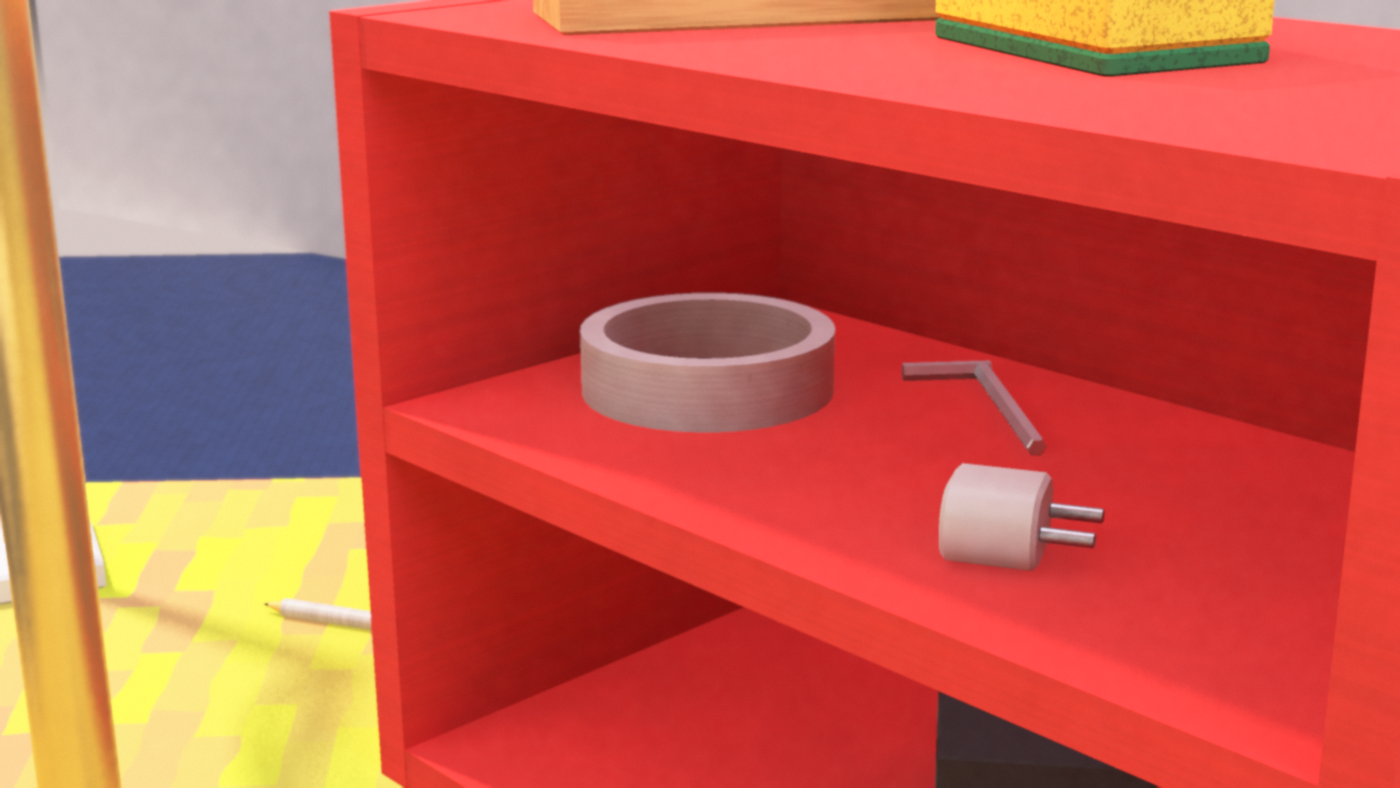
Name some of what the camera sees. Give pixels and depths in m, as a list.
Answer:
- hex key [989, 386]: 0.678 m

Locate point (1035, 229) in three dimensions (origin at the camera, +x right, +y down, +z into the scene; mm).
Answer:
(125, -61, 700)

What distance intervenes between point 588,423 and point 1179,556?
214 millimetres

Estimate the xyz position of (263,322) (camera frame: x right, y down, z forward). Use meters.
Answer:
(-1.093, -0.179, 4.697)

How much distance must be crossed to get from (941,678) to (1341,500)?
0.540 feet

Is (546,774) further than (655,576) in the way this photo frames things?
No

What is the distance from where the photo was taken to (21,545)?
54.3cm

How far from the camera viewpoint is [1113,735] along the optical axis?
462 mm

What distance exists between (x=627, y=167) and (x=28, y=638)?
293 mm

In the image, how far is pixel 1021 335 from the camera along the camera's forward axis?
0.717 m

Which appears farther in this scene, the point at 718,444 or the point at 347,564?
the point at 347,564

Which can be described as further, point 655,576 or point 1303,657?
point 655,576

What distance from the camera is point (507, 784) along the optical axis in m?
0.694

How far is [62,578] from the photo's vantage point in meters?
0.548

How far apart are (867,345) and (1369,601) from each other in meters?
0.355

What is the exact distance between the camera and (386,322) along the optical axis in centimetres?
66.7

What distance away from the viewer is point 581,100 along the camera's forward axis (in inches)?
21.87

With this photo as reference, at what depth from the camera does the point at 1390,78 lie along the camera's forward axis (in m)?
0.496
